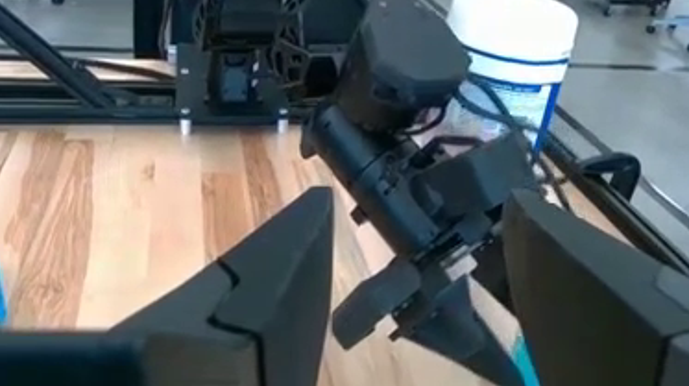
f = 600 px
Q1. How far forward is the canister @ (510, 52), measured from the fingertips along where the gripper points? Use cm.
A1. 36.2 cm.

Q2. Which way should the end effector shift to line up with the canister @ (510, 52), left or right?
A2. Right.

